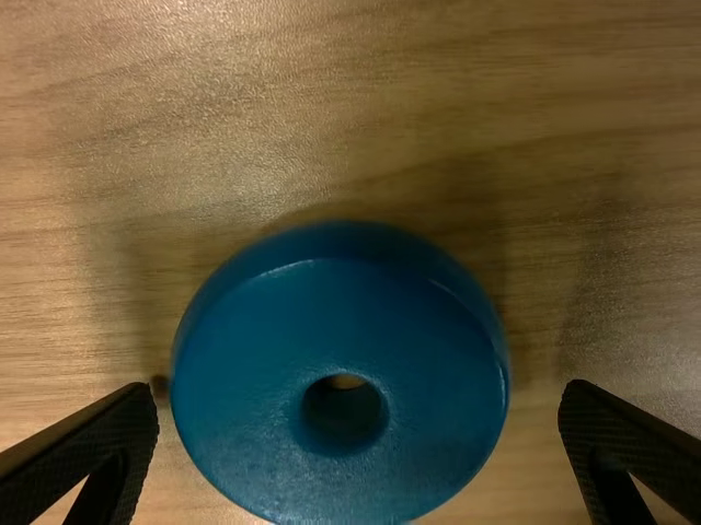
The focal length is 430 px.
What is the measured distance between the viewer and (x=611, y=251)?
0.089m

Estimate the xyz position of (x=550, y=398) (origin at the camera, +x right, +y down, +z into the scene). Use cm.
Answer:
(4.7, 3.3, 10.1)

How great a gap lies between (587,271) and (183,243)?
0.277ft

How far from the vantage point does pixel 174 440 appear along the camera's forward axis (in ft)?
0.336

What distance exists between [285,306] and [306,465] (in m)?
0.033

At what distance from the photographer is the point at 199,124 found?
0.079 metres

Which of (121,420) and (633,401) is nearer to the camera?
(121,420)

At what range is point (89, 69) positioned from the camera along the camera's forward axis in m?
0.075

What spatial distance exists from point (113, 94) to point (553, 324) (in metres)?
0.100

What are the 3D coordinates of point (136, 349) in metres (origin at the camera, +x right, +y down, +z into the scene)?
(-0.048, 0.020, 0.094)

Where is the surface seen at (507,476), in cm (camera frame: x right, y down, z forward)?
(3.9, 5.5, 10.9)

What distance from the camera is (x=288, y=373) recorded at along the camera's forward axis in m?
0.074

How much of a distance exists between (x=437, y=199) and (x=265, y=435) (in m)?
0.056

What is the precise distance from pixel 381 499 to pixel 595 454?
1.58 inches

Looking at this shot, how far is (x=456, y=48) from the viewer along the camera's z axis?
7.6 centimetres

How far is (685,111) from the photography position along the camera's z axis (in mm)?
80

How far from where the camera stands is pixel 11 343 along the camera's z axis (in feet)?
0.304

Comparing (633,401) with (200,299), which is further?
(633,401)

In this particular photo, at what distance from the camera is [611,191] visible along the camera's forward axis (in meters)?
0.085

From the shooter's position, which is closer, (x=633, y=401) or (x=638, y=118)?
(x=638, y=118)
